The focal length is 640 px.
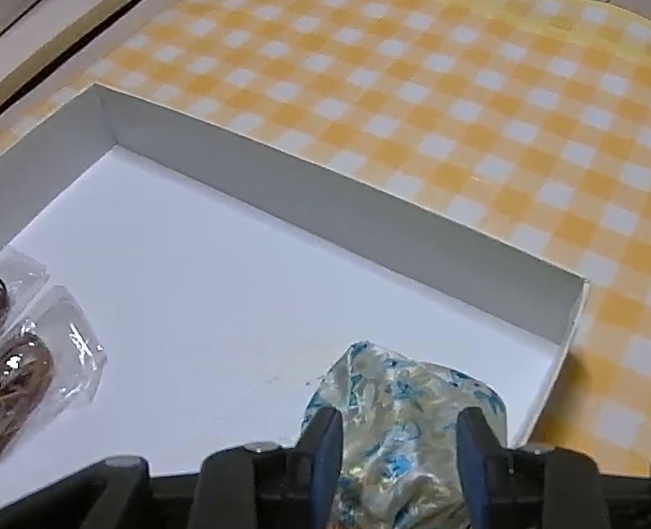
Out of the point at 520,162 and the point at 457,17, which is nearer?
the point at 520,162

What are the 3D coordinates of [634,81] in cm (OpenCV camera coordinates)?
(21.4, -13.0, 39.5)

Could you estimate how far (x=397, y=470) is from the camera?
0.20m

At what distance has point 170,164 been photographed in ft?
1.26

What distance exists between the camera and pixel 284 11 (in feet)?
1.62

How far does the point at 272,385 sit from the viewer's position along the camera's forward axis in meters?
0.29

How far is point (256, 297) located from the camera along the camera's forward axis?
1.049 feet

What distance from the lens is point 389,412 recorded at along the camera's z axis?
0.711 ft

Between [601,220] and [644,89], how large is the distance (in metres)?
0.13

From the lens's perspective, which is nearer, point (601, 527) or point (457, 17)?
point (601, 527)

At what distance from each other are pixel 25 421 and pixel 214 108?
244 millimetres

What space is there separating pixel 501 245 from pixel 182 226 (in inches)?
7.18

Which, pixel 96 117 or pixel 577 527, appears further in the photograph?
pixel 96 117

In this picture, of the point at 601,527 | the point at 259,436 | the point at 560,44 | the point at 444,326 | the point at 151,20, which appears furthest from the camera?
the point at 151,20

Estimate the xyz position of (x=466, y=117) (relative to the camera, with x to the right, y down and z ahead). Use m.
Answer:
(0.089, -0.094, 0.393)

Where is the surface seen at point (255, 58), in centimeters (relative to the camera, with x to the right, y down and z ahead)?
(-5.4, -15.3, 45.8)

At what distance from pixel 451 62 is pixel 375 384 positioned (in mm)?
279

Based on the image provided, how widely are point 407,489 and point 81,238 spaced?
0.25 meters

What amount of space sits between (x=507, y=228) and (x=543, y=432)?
0.12 metres

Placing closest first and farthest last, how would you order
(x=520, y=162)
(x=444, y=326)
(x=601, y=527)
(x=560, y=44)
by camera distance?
(x=601, y=527), (x=444, y=326), (x=520, y=162), (x=560, y=44)

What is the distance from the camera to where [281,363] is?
0.30 meters

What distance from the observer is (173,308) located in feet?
1.05

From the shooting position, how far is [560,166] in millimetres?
360
